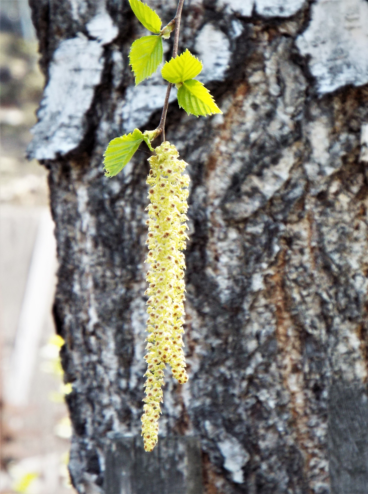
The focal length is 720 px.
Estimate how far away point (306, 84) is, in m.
0.258
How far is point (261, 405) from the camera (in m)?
0.272
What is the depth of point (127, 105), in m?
0.268
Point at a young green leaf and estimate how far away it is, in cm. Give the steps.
Position in the image: (146, 57)
Opposite edges: (135, 85), (153, 36)
Size in pixels = sqrt((153 - 135)**2 + (85 - 36)**2) = 52 px
Real size ~ 1.3 cm
Depth = focal length * real size / size in pixels = 720 * 1.3 / 52 = 18.0 cm
